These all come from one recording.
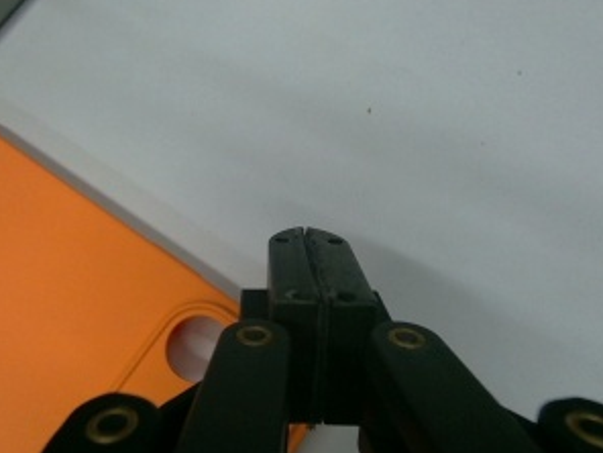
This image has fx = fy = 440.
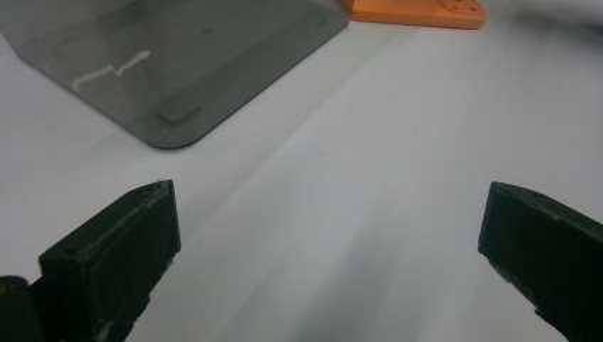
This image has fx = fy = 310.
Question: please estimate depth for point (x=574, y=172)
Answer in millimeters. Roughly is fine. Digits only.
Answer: 208

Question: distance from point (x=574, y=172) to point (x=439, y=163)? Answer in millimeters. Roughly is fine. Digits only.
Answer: 97

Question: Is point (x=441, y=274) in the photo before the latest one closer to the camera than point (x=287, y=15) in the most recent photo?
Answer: yes

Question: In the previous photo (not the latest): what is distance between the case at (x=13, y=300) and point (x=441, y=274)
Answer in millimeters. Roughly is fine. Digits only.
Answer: 129

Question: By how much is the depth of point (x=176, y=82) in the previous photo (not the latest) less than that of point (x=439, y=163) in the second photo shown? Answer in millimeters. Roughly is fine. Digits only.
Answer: 43

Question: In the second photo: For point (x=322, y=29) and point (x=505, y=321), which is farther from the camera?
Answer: point (x=322, y=29)

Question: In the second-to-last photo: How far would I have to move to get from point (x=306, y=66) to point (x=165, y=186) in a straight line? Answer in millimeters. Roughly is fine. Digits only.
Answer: 68

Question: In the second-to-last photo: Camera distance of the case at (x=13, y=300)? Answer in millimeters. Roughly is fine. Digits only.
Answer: 124

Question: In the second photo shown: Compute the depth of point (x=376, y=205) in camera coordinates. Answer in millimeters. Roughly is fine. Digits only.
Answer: 175

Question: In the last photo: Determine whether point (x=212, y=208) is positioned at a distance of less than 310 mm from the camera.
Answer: yes

